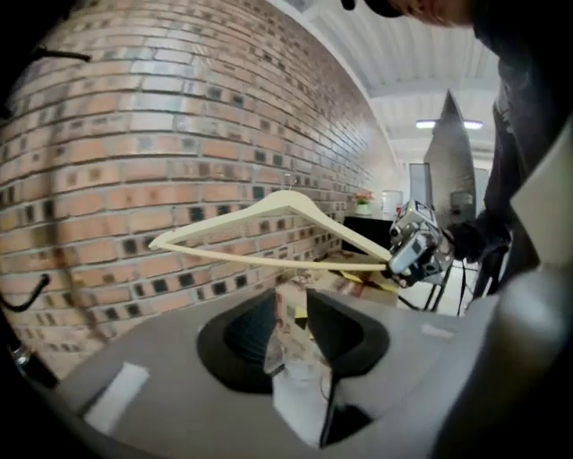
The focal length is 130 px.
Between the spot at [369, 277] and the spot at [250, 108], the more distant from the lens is the spot at [369, 277].
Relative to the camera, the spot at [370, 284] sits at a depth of 47.4 centimeters.
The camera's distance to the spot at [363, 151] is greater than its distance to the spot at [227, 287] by 65.1 centimeters.
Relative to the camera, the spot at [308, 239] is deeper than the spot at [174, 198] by 37.4 centimeters.
